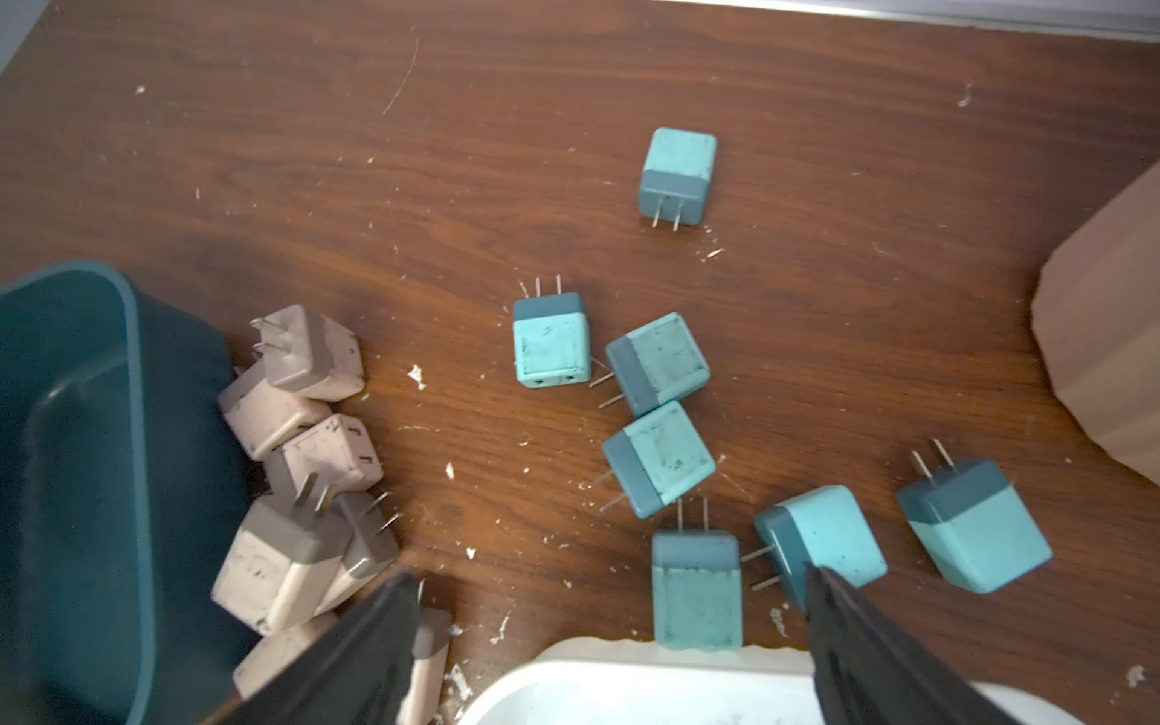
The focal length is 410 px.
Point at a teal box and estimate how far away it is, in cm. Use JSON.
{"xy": [550, 328], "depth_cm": 23.0}
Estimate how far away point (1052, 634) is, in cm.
19.2
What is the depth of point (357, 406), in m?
0.26
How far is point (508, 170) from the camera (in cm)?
29.1
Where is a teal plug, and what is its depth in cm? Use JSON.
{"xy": [683, 152], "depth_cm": 23.9}
